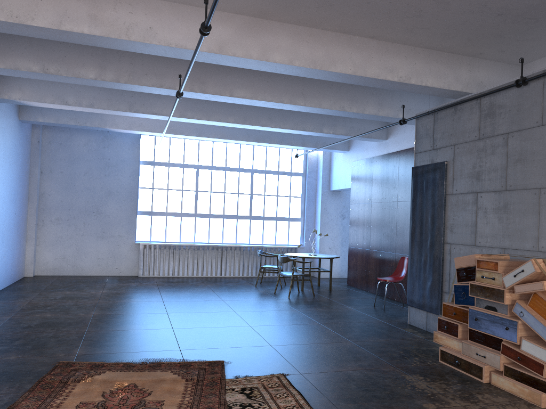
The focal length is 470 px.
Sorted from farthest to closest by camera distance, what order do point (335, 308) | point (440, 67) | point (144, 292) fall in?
point (144, 292), point (335, 308), point (440, 67)

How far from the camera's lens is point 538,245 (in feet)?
17.0

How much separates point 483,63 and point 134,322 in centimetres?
624

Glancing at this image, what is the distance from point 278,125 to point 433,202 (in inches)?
157

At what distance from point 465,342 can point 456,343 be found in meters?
0.19

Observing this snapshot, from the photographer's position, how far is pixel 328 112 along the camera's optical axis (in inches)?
321

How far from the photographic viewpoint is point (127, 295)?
9.08 meters

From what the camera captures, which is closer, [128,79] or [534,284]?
[534,284]

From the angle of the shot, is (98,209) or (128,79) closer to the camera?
(128,79)

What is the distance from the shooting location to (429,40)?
6.10 m

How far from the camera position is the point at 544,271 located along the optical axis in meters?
4.24

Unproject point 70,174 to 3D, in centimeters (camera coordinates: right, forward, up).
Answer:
(-553, 1171, 100)

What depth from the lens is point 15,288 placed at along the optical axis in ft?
30.9

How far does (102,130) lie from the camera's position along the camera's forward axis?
39.2 ft

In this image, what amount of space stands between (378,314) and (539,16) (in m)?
5.08

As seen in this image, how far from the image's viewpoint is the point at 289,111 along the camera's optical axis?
9796 millimetres

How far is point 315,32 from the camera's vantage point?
5883 mm

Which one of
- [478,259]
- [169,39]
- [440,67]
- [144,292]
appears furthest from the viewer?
[144,292]

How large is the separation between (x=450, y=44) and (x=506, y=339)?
3819 millimetres

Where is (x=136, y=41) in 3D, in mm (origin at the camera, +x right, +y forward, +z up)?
(-1728, 5214, 1913)

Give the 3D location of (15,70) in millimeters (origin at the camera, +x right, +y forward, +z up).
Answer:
(-3794, 6443, 1978)

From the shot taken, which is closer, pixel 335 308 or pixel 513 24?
pixel 513 24

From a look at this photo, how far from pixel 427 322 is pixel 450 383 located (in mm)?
2408
